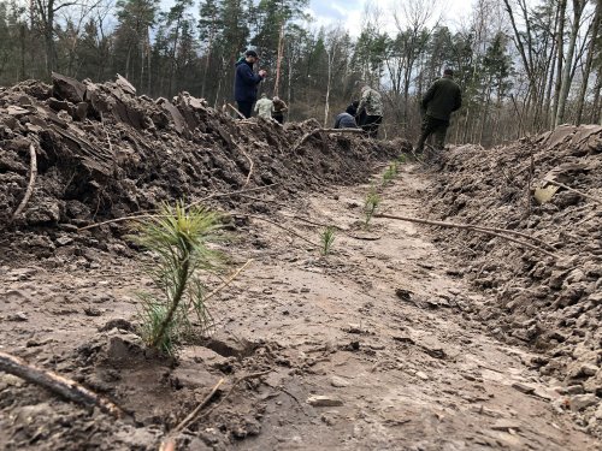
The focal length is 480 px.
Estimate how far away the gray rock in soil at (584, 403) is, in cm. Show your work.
Edge pixels: (569, 403), (599, 400)
True size ≈ 12.7 cm
Size in the image = √((599 - 569)² + (403 - 400)²) = 30 px
Distance from the camera = focal length × true size / size in the image = 480 × 12.7 / 30 = 203.2 cm
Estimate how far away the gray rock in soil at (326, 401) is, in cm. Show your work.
Edge pixels: (306, 400), (342, 402)
True size ≈ 13.6 cm
Size in the image = √((342 - 306)² + (402 - 400)²) = 36 px
Distance from the camera = focal length × true size / size in the image = 480 × 13.6 / 36 = 181.3 cm
